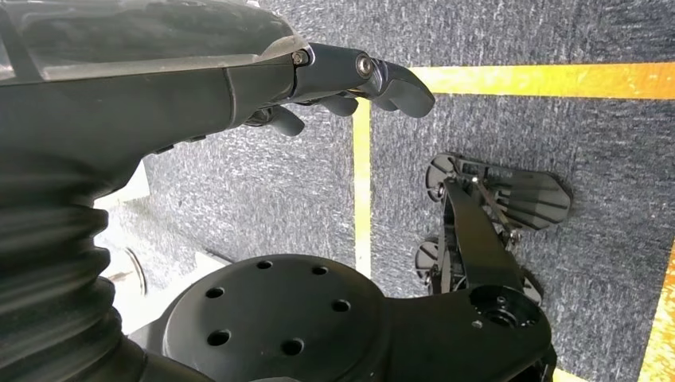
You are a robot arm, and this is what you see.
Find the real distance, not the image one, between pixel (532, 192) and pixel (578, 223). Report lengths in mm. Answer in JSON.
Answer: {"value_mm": 88}
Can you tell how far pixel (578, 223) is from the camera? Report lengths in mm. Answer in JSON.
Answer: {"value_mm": 574}
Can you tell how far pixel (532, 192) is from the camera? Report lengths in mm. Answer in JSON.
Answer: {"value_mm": 590}
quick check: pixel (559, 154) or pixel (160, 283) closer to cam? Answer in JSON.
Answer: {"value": "pixel (559, 154)"}
